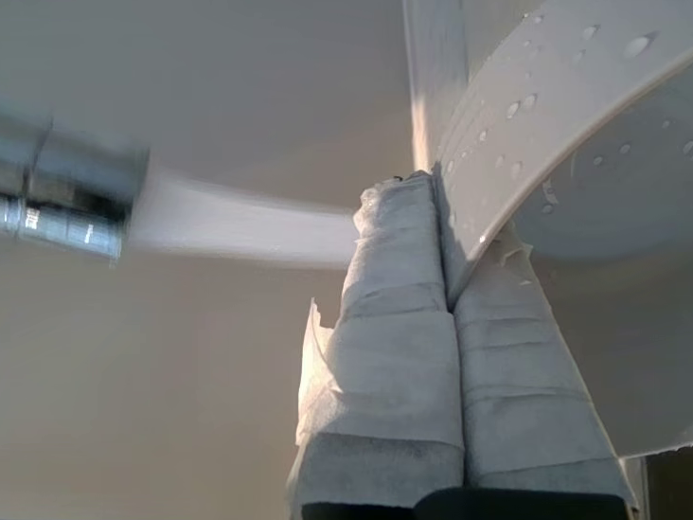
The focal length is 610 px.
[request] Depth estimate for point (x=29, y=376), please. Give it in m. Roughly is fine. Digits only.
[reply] 0.43
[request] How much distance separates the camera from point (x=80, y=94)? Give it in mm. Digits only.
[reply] 432
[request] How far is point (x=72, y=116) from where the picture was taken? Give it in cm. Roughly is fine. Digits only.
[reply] 43
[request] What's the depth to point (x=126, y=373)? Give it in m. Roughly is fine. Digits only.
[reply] 0.45
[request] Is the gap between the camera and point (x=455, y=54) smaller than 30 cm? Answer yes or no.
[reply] No
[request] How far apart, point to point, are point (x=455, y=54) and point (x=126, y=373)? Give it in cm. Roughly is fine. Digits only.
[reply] 35
